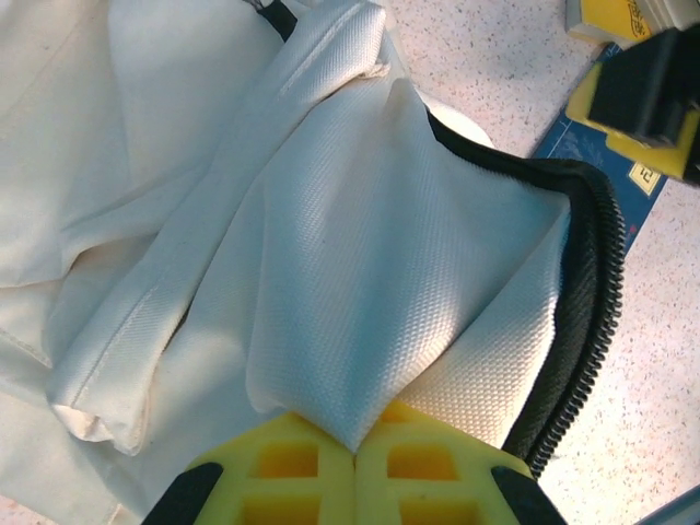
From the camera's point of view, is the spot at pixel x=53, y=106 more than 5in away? yep
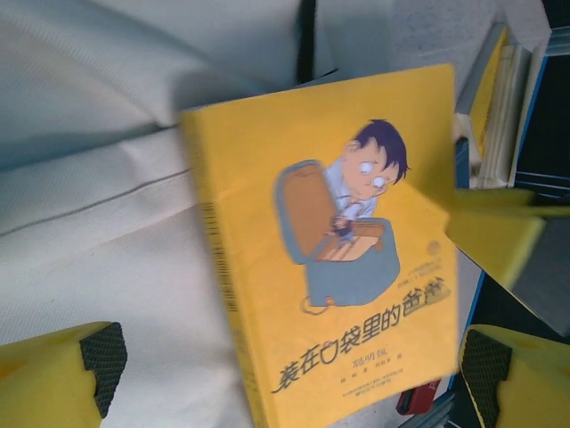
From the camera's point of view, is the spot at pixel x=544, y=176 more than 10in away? yep
